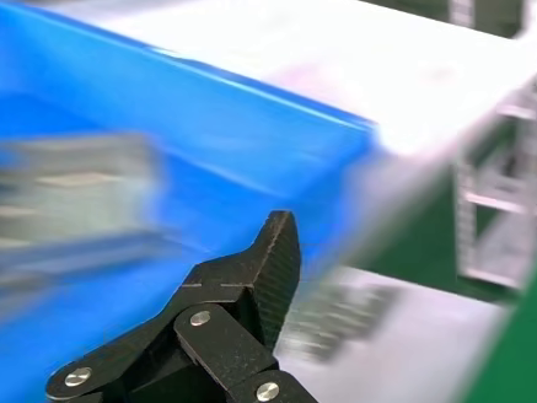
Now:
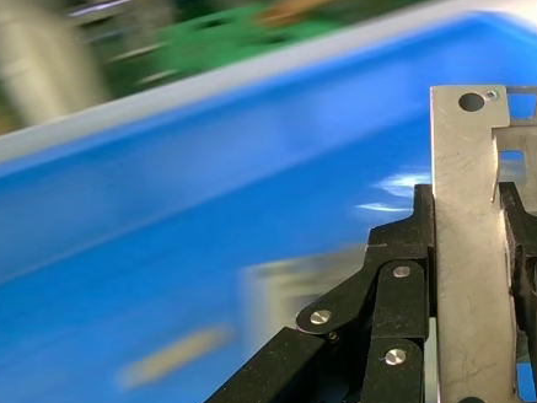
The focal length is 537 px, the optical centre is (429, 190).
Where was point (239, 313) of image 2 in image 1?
out of view
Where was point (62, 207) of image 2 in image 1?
out of view
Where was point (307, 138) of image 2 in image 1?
out of view
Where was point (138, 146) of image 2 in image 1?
out of view
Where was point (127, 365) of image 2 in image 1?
out of view
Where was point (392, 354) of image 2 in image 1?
on the gripper
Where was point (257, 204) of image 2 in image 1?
out of view
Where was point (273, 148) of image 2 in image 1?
out of view
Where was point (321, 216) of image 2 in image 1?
out of view
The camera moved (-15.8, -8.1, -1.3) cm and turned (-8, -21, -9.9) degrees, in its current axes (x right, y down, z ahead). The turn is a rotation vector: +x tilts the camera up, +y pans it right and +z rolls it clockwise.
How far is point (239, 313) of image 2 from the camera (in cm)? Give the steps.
In image 1: out of view, so can't triangulate
Depth ≈ 31.4 cm
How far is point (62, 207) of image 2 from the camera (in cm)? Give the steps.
In image 1: out of view, so can't triangulate
Depth ≈ 33.6 cm
